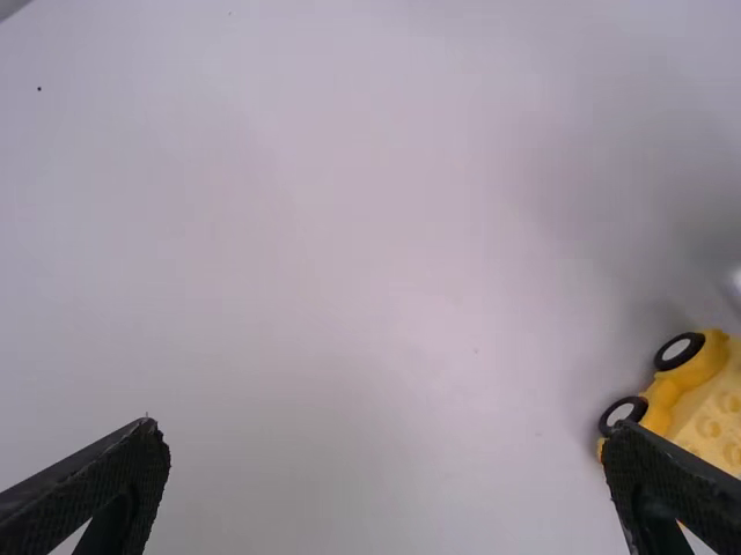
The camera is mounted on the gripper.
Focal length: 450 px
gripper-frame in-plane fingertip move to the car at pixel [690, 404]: Right: 14.8 cm; down: 7.4 cm.
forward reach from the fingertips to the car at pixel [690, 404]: 9.7 cm.
